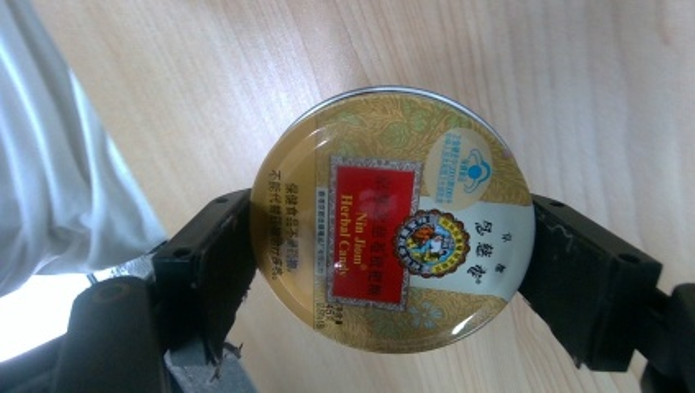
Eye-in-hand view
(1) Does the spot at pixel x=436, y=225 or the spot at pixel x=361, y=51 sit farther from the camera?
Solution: the spot at pixel x=361, y=51
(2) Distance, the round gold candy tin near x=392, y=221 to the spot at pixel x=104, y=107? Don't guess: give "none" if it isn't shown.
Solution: 17.6cm
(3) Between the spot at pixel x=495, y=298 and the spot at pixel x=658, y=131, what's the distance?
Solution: 13.7cm
